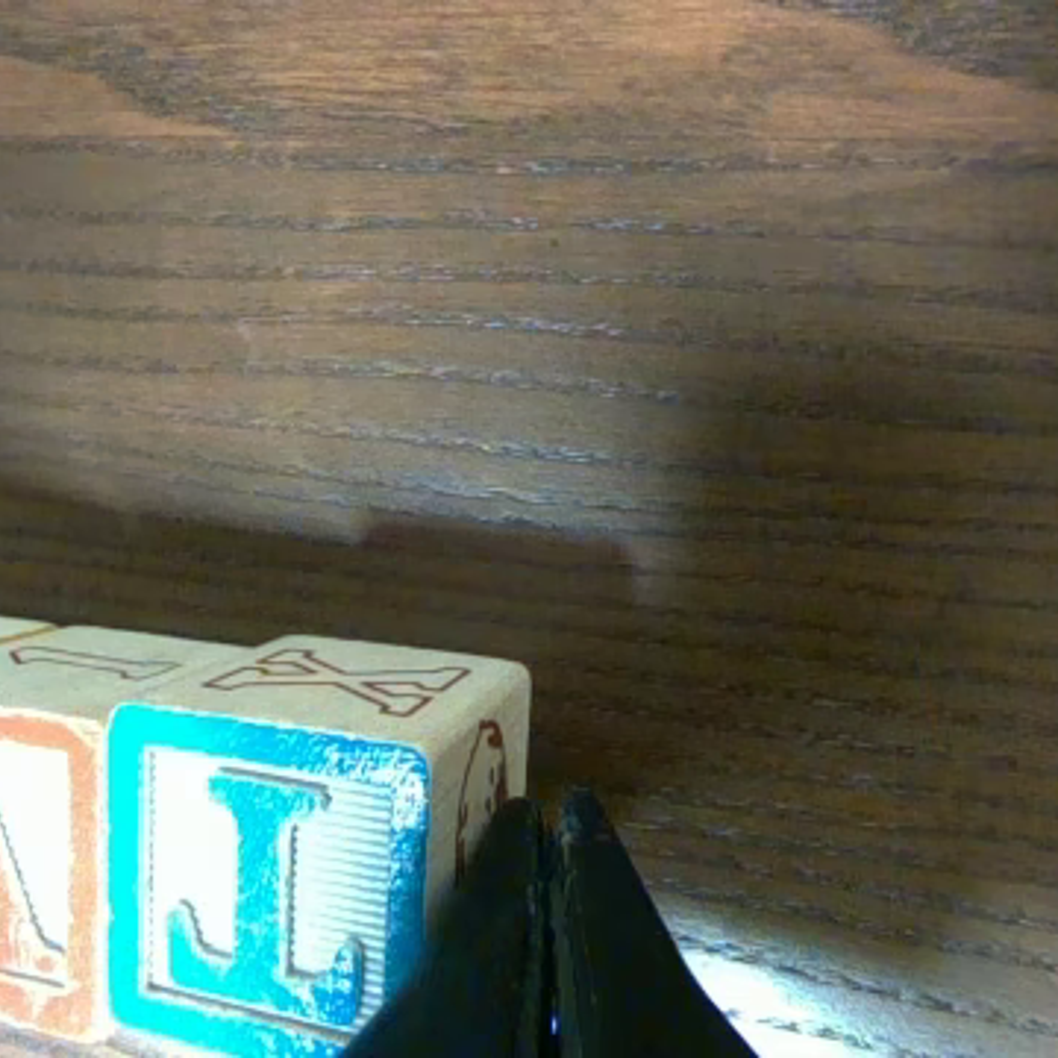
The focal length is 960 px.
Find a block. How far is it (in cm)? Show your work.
Position in the image: (318, 762)
Edges: (110, 846), (468, 846)
Apparent span = 468 - 110 = 358 px
Real span ≈ 3.0 cm
Distance from the camera = focal length · real span / apparent span = 960 · 3.0 / 358 = 8.0 cm
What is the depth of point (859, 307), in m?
0.091
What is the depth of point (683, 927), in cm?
10.0
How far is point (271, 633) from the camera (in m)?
0.110
